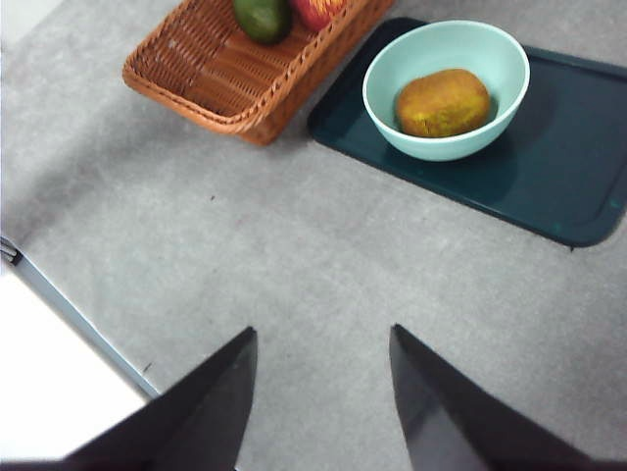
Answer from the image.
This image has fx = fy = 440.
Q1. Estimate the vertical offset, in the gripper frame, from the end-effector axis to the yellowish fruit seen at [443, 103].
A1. Up 43 mm.

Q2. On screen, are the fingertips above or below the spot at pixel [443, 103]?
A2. Below.

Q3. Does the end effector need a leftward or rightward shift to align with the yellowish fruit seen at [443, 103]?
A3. Right.

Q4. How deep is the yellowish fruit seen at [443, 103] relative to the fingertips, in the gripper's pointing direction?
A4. 244 mm.

